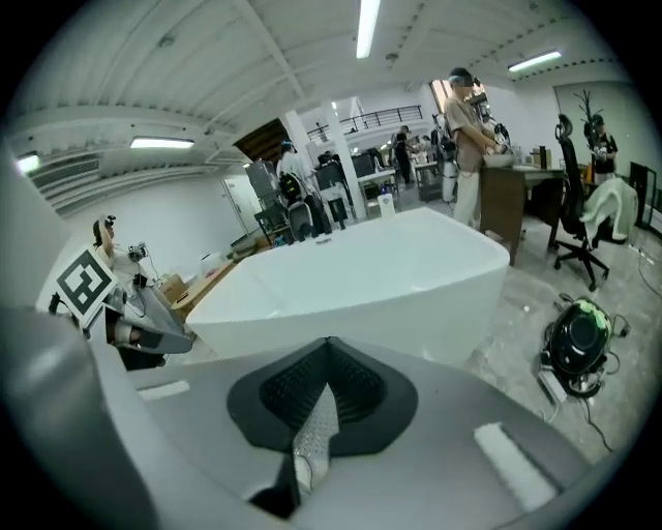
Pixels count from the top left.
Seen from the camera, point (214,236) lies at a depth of 358 cm.
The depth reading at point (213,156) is 277 cm.
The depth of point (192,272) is 277 cm.
